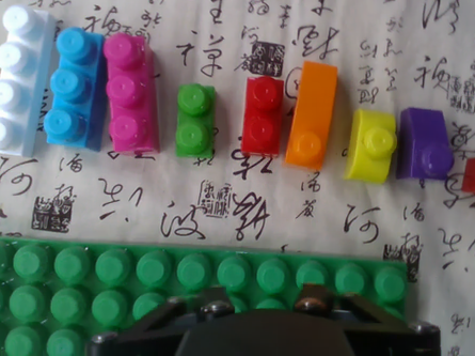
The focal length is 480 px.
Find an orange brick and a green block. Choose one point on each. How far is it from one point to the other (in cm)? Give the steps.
Orange brick: at (313, 115), depth ≈ 40.0 cm
Green block: at (196, 94), depth ≈ 39.6 cm
Gap in the image plane ≈ 9.8 cm
Depth gap = 40.0 - 39.6 = 0.4 cm
Distance = √(gap in the image plane² + depth gap²) = √(9.8² + 0.4²) = 9.8 cm
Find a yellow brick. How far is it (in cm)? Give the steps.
Pixel: (371, 137)
Opposite edges: (367, 180), (377, 111)
Size in the image = √((377 - 367)² + (180 - 111)²) = 70 px
True size ≈ 5.9 cm
Depth = focal length · true size / size in the image = 480 · 5.9 / 70 = 40.5 cm
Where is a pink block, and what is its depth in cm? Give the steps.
Pixel: (130, 88)
Opposite edges: (127, 36), (135, 153)
Size in the image = √((135 - 127)² + (153 - 36)²) = 117 px
True size ≈ 9.2 cm
Depth = focal length · true size / size in the image = 480 · 9.2 / 117 = 37.7 cm
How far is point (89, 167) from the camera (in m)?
0.423
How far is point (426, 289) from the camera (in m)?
0.428
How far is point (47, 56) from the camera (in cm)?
42.4
